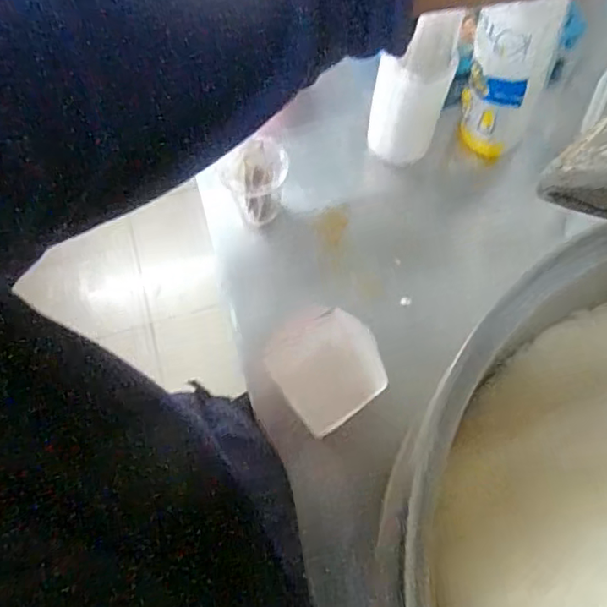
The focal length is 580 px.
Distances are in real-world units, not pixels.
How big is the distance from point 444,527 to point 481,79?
0.54 m

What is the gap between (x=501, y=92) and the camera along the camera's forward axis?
0.71 meters

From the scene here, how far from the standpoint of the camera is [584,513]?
15.27 inches

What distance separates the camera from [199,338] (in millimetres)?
748

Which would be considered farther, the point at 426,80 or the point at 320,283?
the point at 320,283

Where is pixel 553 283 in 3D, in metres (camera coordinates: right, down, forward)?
(0.155, -0.012, 0.357)

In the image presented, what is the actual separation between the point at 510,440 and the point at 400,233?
17.40 inches

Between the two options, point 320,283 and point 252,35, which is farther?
point 320,283

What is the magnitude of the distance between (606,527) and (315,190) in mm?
575

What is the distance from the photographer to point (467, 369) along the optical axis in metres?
0.35

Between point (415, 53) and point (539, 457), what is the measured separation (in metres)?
0.47

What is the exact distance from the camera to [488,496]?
1.317ft

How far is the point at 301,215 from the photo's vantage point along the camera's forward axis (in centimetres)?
79.8

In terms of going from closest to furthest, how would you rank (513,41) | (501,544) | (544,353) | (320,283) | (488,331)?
1. (488,331)
2. (501,544)
3. (544,353)
4. (513,41)
5. (320,283)

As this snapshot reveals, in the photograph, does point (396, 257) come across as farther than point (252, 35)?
Yes

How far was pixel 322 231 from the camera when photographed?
0.78m

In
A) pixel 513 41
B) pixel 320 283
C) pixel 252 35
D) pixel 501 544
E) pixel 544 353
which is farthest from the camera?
pixel 320 283

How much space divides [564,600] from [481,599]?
0.172 feet

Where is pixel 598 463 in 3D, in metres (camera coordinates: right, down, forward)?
(0.198, 0.108, 0.386)

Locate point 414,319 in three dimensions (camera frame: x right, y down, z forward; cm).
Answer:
(14.4, 2.0, 74.5)

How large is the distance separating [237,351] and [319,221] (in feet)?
0.69

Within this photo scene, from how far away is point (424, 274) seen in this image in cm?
76.8

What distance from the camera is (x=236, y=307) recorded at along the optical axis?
753mm
